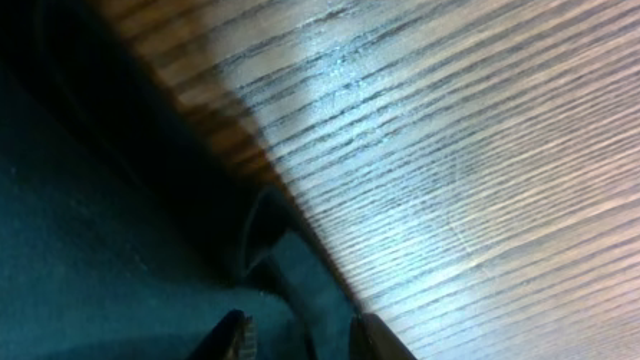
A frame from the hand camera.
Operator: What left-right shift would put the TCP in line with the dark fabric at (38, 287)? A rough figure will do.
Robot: 66 mm to the left.
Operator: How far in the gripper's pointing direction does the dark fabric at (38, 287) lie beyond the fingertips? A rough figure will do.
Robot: Around 21 mm.
